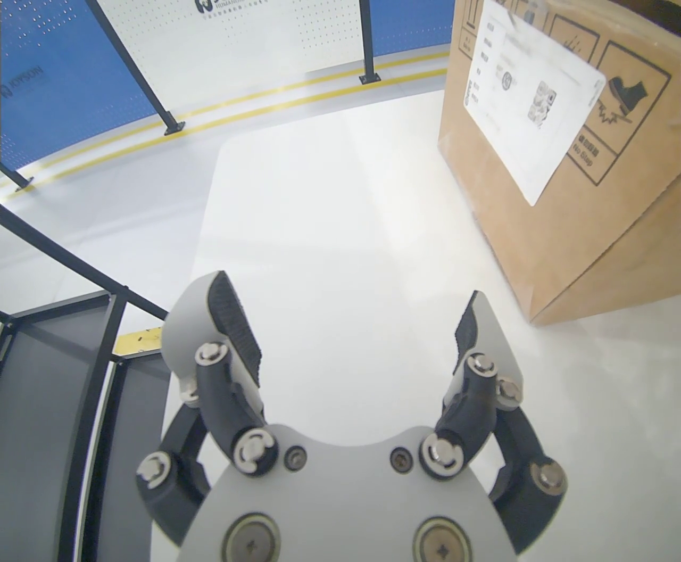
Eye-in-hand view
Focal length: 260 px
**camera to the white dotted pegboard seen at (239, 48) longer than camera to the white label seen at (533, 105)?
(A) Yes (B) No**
(A)

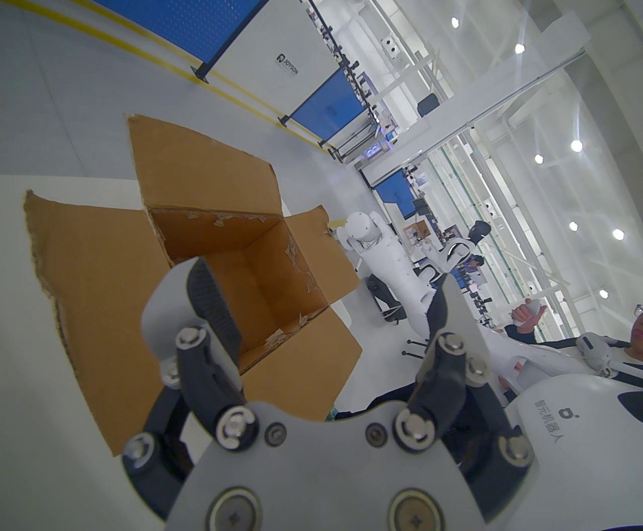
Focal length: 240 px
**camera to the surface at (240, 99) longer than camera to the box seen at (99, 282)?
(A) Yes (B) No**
(A)

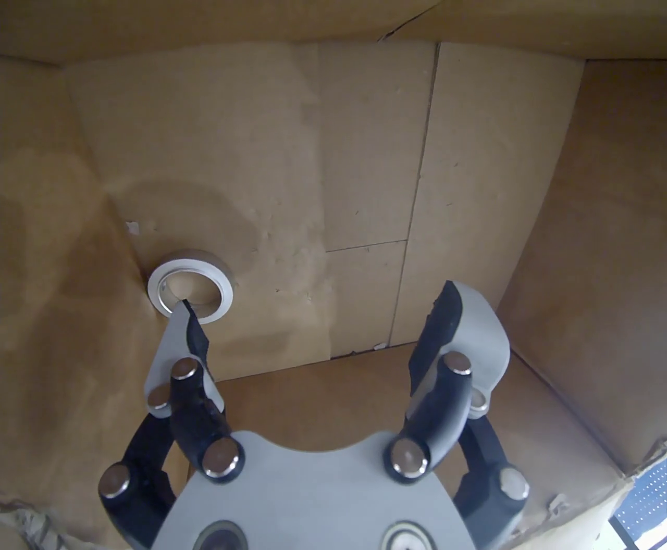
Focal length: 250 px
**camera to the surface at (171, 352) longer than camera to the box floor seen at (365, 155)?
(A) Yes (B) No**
(B)

